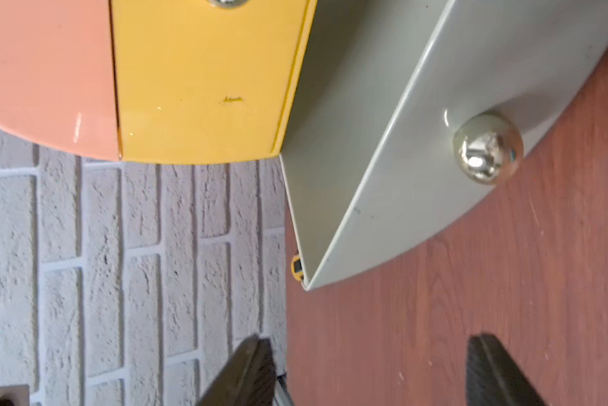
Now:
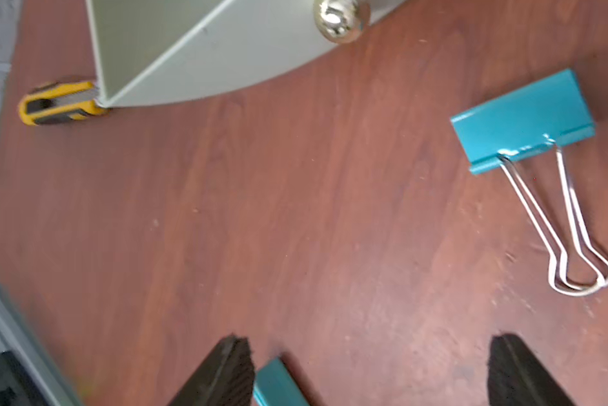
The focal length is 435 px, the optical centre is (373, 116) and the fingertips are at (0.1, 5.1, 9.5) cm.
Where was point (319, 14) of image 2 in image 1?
[462, 160]
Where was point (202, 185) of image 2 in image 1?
[431, 335]
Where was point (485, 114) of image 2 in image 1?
out of view
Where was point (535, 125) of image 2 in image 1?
out of view
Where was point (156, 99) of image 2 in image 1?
[347, 273]
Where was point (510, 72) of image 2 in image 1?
out of view
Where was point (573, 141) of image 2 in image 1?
out of view
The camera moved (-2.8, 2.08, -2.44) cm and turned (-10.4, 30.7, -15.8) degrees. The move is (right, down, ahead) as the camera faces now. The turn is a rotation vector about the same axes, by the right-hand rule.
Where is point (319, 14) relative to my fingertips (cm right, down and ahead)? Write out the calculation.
Same point in image 1: (462, 160)
Lens distortion: small
Corrected for the turn = (462, 160) rotated by (10.4, -30.7, 15.8) degrees = (220, 70)
Shift in x = 220 − 319 = -99 px
Pixels from centre = 220 − 373 = -153 px
Depth = (focal length × move right − pixels from centre × move ahead) ÷ shift = (435 × (-2.8) − (-153) × (-2.44)) ÷ (-99) = (-1218 − 373.32) ÷ (-99) = -1591.32 ÷ (-99) = 16.1 cm
Right of the camera ≈ -2.0 cm
Down from the camera ≈ -3.5 cm
Offset = (right, down, depth) − fingertips = (-2.0, -3.5, 16.1) − (0.1, 5.1, 9.5) = (-2.1, -8.6, 6.6) cm
Between the fingers? no
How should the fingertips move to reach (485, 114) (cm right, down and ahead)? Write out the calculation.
Same point in image 1: out of view, so can't triangulate
Depth ≈ 18.1 cm
Right of the camera = (x − centre x) × depth ÷ focal length = (485 − 373) × 18.1 ÷ 435 = 4.7 cm
Down from the camera = (y − centre y) × depth ÷ focal length = (114 − 116) × 18.1 ÷ 435 = -0.1 cm
Offset = (right, down, depth) − fingertips = (4.7, -0.1, 18.1) − (0.1, 5.1, 9.5) = (4.6, -5.2, 8.6) cm
Between the fingers? no
